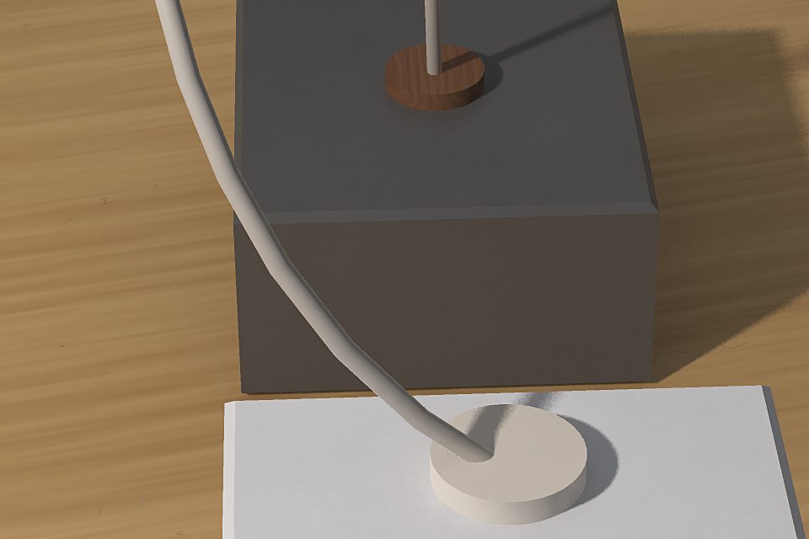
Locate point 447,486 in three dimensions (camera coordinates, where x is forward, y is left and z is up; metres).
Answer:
(0.491, -0.007, -0.036)

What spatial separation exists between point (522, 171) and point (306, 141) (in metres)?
0.056

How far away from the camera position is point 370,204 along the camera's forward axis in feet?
2.330

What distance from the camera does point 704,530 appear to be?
19.19 inches

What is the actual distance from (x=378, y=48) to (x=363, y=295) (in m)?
0.082

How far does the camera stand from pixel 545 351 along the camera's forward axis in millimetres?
732

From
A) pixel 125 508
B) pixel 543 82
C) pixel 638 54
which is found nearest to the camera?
pixel 125 508

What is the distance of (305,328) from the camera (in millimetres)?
725

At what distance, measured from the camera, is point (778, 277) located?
30.68 inches

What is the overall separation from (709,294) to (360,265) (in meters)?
0.109

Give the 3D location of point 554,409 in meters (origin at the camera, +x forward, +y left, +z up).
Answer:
(0.515, -0.026, -0.025)

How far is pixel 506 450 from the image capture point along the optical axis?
497mm

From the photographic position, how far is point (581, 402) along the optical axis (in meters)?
0.516

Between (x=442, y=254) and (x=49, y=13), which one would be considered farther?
(x=49, y=13)

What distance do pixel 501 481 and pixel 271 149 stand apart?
9.99 inches

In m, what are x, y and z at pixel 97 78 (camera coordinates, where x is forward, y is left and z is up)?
(0.865, 0.091, 0.057)

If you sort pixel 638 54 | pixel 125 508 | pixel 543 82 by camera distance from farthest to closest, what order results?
pixel 638 54, pixel 543 82, pixel 125 508

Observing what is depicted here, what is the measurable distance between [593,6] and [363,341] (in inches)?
4.87

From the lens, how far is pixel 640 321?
28.66 inches

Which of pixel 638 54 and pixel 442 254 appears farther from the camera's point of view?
pixel 638 54

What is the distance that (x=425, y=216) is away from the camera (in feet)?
2.323

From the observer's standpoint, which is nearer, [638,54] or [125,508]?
[125,508]

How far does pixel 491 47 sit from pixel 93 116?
0.138 metres
